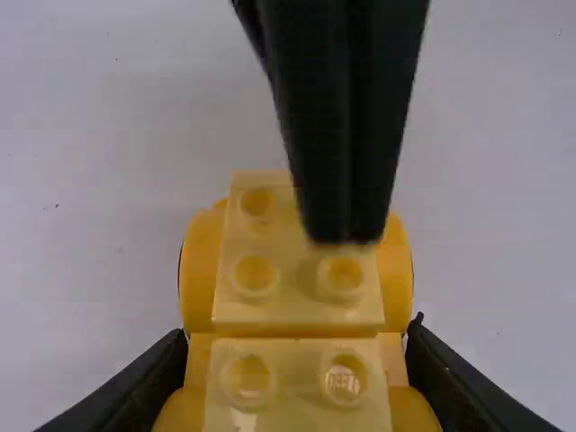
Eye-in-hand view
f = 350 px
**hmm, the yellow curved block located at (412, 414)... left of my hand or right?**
The lateral correction needed for the yellow curved block located at (412, 414) is to the right.

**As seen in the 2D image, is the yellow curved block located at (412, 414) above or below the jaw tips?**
In the 2D image, the yellow curved block located at (412, 414) is below the jaw tips.

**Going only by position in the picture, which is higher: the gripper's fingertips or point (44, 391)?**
In the picture, the gripper's fingertips appear higher than point (44, 391).

